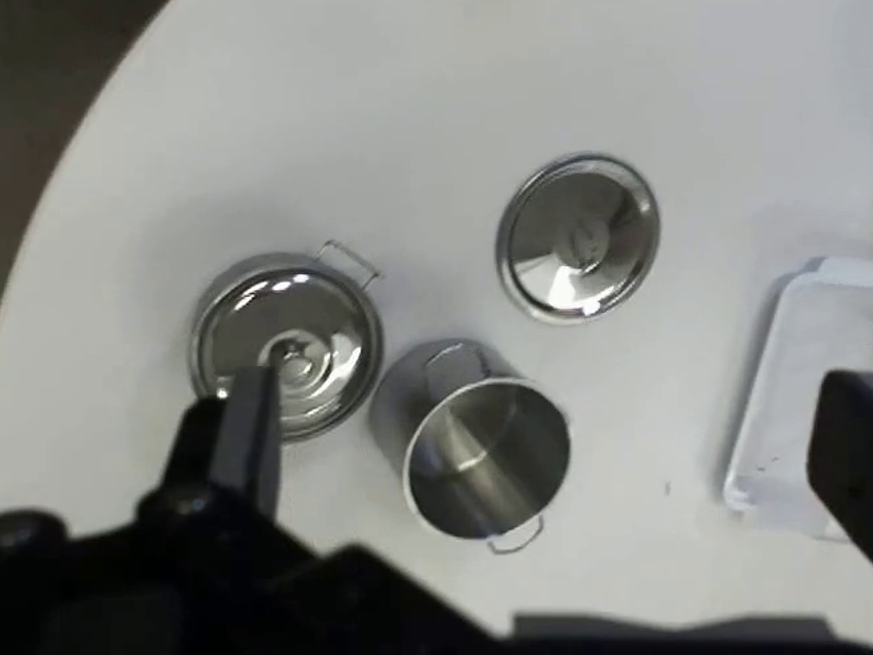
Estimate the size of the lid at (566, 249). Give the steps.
Real size ≈ 9.5 cm
Endpoints: (517, 299), (640, 176)
Apparent size = sqrt((640 - 517)^2 + (299 - 176)^2) = 174 px
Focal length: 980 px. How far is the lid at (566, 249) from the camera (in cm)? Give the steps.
Depth = focal length * real size / apparent size = 980 * 9.5 / 174 = 53.5 cm
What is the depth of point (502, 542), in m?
0.589
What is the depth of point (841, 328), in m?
0.579
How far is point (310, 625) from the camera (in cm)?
8.8
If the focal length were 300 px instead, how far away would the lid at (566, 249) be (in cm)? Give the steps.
Depth = focal length * real size / apparent size = 300 * 9.5 / 174 = 16.4 cm
